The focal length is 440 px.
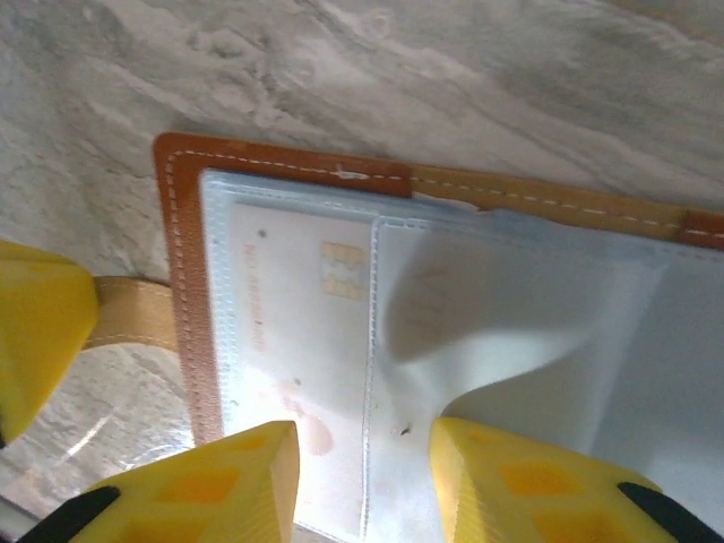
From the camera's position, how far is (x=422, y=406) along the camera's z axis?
0.318ft

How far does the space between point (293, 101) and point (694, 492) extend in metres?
0.109

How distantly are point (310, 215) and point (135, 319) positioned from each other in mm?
72

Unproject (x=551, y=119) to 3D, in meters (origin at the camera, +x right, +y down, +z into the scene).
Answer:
(0.031, -0.025, 0.072)

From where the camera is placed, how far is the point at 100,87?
102 millimetres

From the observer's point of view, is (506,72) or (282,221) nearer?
(506,72)

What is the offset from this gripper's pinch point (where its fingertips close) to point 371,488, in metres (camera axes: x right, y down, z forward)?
(0.001, 0.019, 0.018)

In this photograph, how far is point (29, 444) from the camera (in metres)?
0.188

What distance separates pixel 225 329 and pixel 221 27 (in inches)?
2.67

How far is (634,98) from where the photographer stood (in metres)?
0.067

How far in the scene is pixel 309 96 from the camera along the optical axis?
8.5 centimetres

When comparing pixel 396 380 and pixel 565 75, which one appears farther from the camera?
pixel 396 380

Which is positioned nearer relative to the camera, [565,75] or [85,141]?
[565,75]

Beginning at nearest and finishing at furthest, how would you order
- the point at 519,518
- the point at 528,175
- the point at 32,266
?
the point at 519,518 < the point at 528,175 < the point at 32,266

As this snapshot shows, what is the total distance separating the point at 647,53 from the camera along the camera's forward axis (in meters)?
0.065

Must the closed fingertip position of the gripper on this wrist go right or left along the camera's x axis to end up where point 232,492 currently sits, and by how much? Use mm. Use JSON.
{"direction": "left", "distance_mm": 20}

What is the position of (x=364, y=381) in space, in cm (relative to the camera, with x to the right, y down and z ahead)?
(0.0, 2.5, 10.0)

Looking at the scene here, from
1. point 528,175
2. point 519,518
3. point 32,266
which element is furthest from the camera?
point 32,266

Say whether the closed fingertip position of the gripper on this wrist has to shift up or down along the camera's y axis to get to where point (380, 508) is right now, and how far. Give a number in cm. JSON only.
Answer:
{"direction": "down", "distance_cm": 2.5}

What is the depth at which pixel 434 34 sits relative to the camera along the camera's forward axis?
74 millimetres

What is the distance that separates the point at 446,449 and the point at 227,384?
0.063 metres

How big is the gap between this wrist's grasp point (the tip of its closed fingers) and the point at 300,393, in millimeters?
23

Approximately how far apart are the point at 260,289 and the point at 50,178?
71 millimetres

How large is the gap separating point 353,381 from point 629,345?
0.184 feet

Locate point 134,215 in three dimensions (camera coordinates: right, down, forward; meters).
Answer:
(-0.060, -0.015, 0.114)

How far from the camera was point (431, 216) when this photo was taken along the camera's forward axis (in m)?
0.082

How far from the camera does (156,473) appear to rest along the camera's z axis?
0.225 ft
